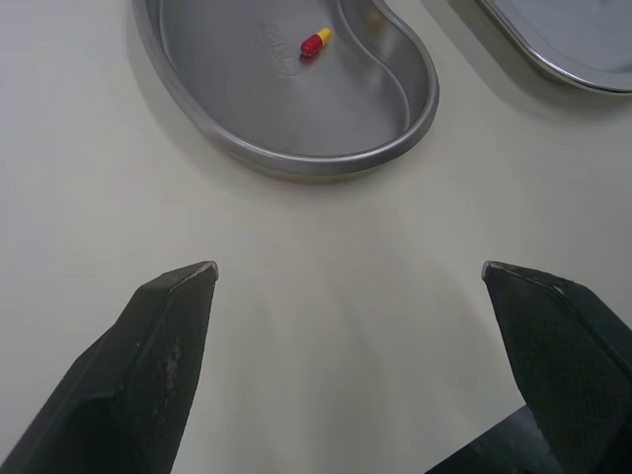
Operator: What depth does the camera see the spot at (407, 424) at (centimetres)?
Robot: Estimated at 14.3 centimetres.
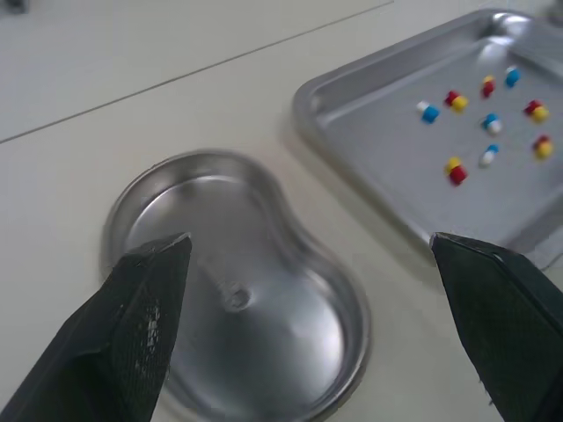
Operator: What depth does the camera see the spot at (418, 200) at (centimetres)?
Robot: Estimated at 24.4 centimetres.
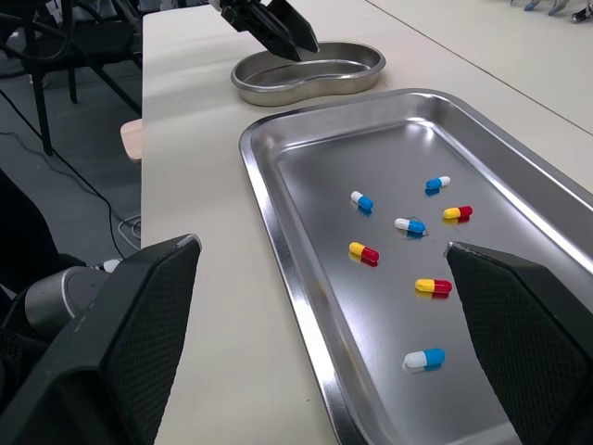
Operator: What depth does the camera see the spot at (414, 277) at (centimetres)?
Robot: Estimated at 22.3 centimetres.
